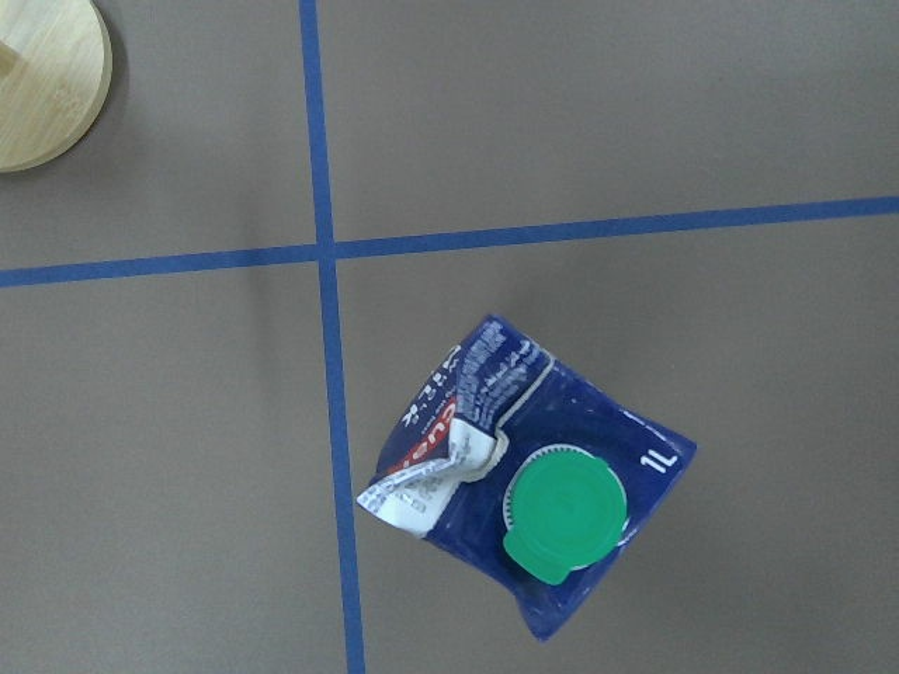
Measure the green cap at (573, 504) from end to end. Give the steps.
Physical span ≈ 3.5 cm
Endpoints: (504, 547), (617, 478)
Span in pixels = sqrt((617 - 504)^2 + (547 - 478)^2) = 132 px
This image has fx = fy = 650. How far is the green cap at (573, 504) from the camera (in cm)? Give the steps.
Depth = focal length * physical span / span in pixels = 650 * 3.5 / 132 = 17.2 cm
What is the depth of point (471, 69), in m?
0.381
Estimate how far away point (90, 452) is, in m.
0.378
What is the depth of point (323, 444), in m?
0.375
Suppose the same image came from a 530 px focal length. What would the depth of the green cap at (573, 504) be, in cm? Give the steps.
Depth = focal length * physical span / span in pixels = 530 * 3.5 / 132 = 14.1 cm
